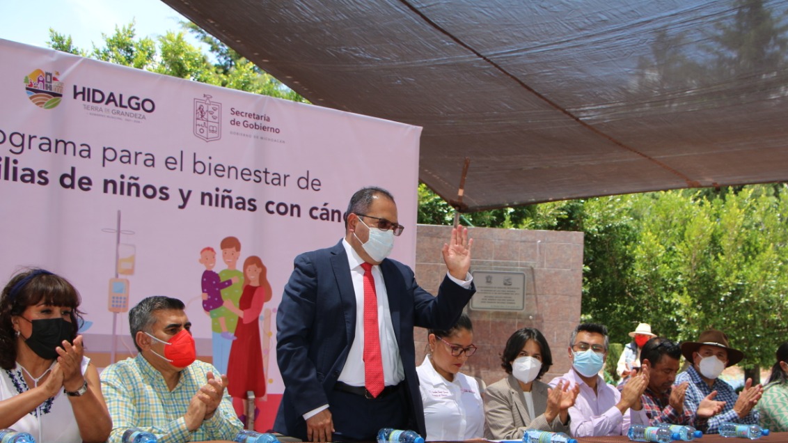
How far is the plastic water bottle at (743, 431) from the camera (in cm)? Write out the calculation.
Opposite edges: (717, 429), (769, 433)
Physical span ≈ 23.3 cm
Span in the image = sqrt((769 - 717)^2 + (433 - 429)^2) = 52 px
Focal length ≈ 810 px
Distance from the camera = focal length * physical span / span in the image = 810 * 23.3 / 52 = 362.9 cm
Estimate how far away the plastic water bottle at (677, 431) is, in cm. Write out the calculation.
Opposite edges: (652, 425), (696, 429)
Physical span ≈ 17.5 cm
Span in the image = sqrt((696 - 652)^2 + (429 - 425)^2) = 44 px
Distance from the camera = focal length * physical span / span in the image = 810 * 17.5 / 44 = 322.2 cm
